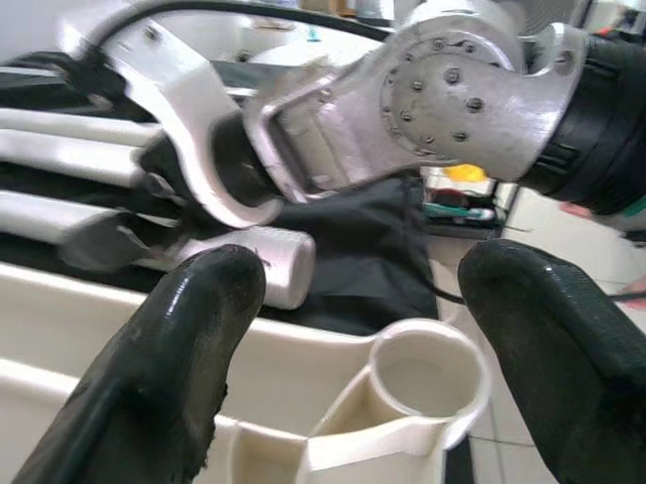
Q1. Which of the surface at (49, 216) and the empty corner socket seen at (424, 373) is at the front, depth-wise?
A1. The empty corner socket seen at (424, 373)

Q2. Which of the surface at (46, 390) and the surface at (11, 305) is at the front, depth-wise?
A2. The surface at (46, 390)

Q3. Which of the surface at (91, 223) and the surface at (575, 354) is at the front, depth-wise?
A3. The surface at (575, 354)

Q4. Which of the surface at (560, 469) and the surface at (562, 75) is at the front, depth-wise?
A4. The surface at (560, 469)

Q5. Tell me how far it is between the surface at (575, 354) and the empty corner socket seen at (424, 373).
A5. 0.145 m

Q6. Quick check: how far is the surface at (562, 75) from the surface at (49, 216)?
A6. 0.318 m

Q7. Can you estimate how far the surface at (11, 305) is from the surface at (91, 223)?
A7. 0.075 m

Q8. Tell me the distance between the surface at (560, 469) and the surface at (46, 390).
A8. 0.218 m

